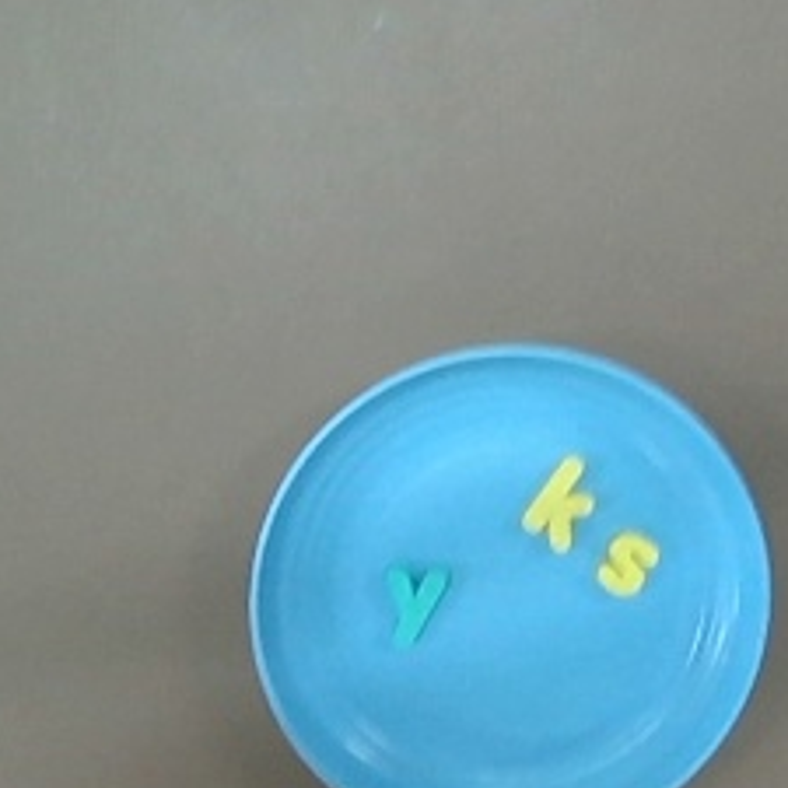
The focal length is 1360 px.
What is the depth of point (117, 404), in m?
0.515
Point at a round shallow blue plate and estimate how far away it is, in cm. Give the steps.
Position in the image: (513, 590)
Edge pixels: (253, 600), (768, 600)
Size in pixels = 768 - 253 = 515 px
Real size ~ 19.6 cm
Depth = focal length * real size / size in pixels = 1360 * 19.6 / 515 = 51.8 cm
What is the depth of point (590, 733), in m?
0.541
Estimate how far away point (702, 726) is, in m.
0.530
